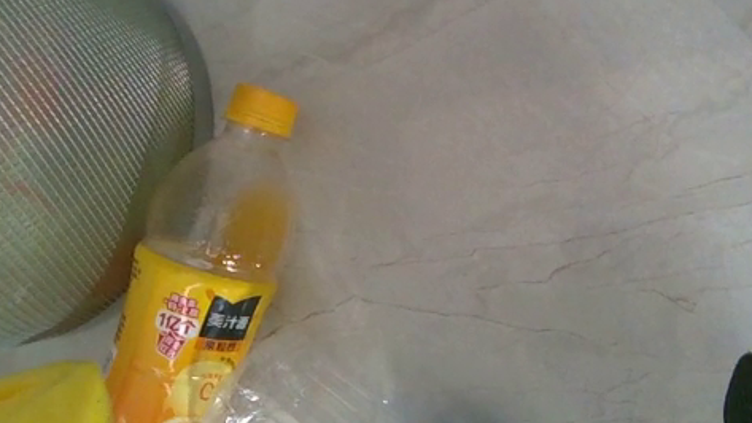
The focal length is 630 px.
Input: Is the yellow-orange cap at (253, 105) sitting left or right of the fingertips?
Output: The lateral correction needed for the yellow-orange cap at (253, 105) is to the left.
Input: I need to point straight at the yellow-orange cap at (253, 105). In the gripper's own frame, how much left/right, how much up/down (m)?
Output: The in-plane displacement from the gripper axis to the yellow-orange cap at (253, 105) amounts to 0.07 m left and 0.03 m down.
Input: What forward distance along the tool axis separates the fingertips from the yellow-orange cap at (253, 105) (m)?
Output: The gripper's remaining advance to be level with the yellow-orange cap at (253, 105) is 0.19 m.
